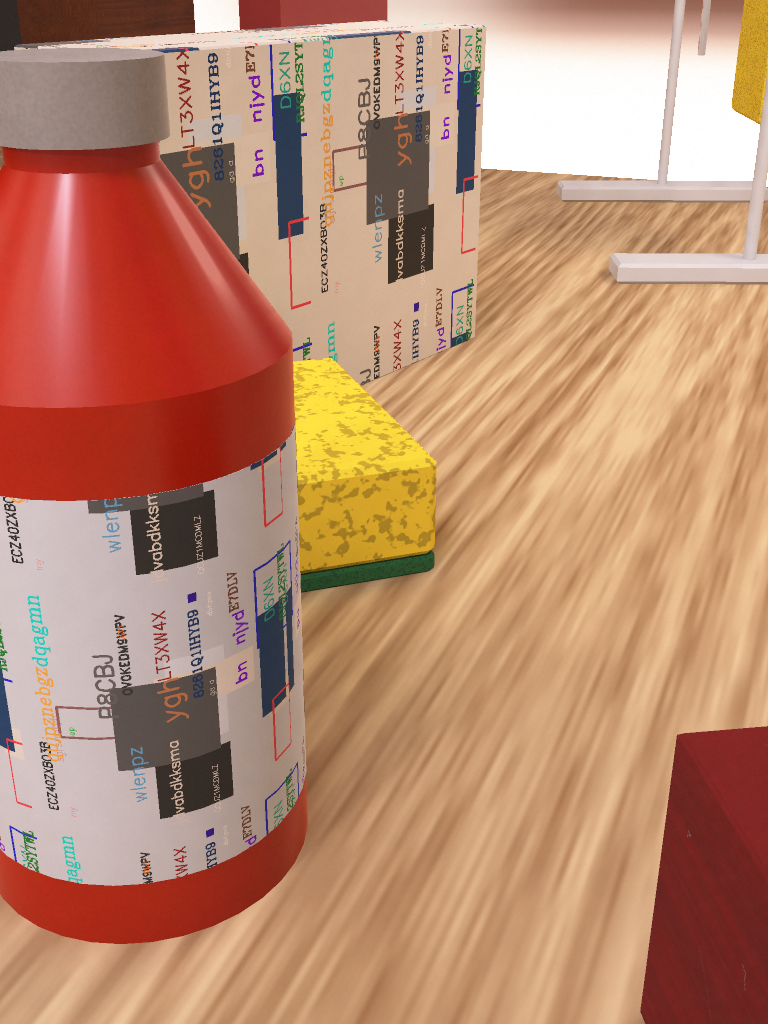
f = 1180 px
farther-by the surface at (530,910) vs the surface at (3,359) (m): 0.054
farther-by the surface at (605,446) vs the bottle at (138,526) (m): 0.271
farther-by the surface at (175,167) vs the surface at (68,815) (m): 0.190
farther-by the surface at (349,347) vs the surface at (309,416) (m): 0.128
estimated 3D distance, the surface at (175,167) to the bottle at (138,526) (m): 0.248
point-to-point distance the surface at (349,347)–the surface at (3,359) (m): 0.335
